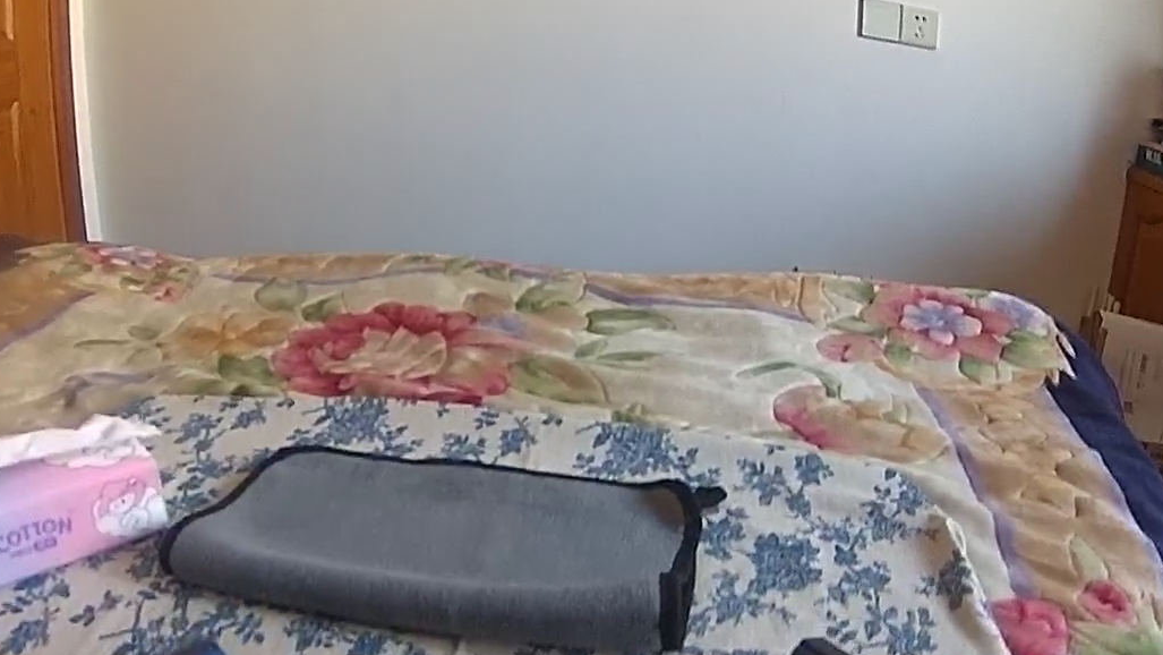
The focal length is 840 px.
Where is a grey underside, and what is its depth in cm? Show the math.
Position in the image: (385, 543)
Opposite edges: (196, 518), (662, 574)
Size in the image = sqrt((662 - 196)^2 + (574 - 518)^2) = 469 px
Actual size ≈ 27.6 cm
Depth = focal length * actual size / size in the image = 840 * 27.6 / 469 = 49.4 cm
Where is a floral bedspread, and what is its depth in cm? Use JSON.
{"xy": [920, 379], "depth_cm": 80.8}
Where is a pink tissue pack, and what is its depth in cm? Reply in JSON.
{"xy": [14, 507], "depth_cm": 42.7}
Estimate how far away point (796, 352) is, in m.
0.85
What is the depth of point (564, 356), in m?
0.85
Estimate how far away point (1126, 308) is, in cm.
142.0
